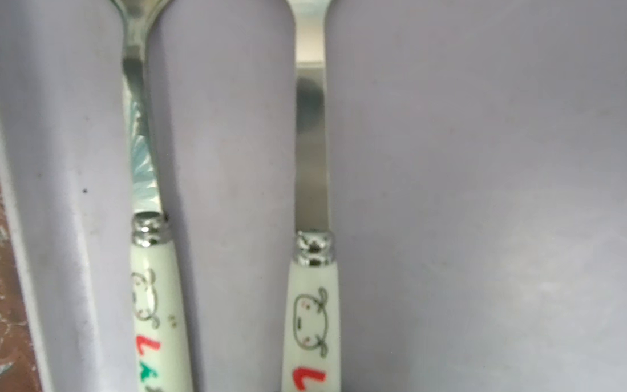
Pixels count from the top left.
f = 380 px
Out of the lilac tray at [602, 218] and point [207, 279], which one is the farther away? Point [207, 279]
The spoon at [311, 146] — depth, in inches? 3 inches
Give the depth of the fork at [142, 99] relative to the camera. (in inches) 3 inches
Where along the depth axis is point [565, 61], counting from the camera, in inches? 3 inches
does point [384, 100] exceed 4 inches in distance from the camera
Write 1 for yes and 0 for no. 0
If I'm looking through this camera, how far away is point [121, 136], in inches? 4 inches
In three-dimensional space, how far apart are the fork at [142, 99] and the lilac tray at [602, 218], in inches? 4 inches
